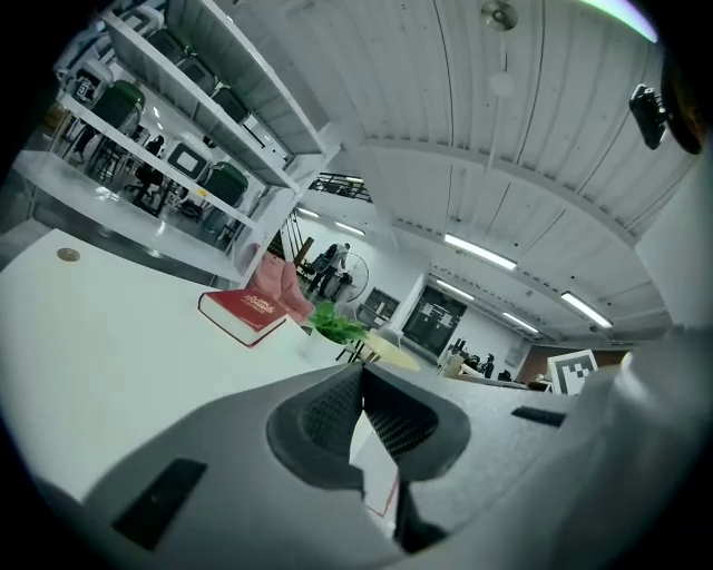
Operator: quick q: pixel (x=286, y=246) farther from cam than the plant at (x=335, y=326)?
Robot: yes
Operator: Compute the depth of pixel (x=392, y=312) in camera coordinates.
Robot: The camera is 13.9 feet from pixel (x=392, y=312).
Operator: In this picture, how far from the camera is pixel (x=500, y=307)?
Robot: About 12.3 feet from the camera.
Operator: Depth comparison between pixel (x=388, y=196) and pixel (x=482, y=326): which is farther?
Robot: Pixel (x=482, y=326) is farther.
